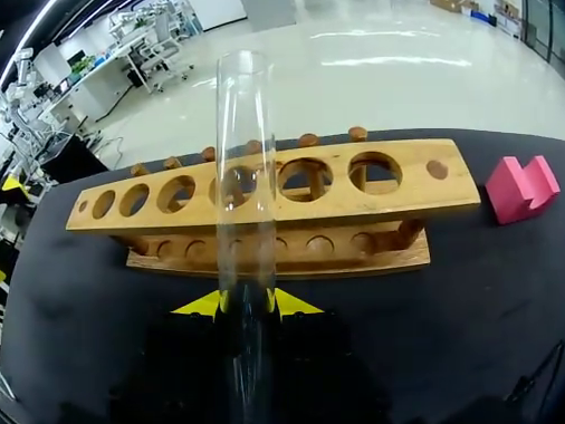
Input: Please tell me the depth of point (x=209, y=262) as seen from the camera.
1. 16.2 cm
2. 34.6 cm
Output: 1. 16.2 cm
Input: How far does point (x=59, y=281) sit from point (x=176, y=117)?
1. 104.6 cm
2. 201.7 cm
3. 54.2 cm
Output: 2. 201.7 cm
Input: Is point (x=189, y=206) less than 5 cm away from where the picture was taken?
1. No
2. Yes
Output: 1. No
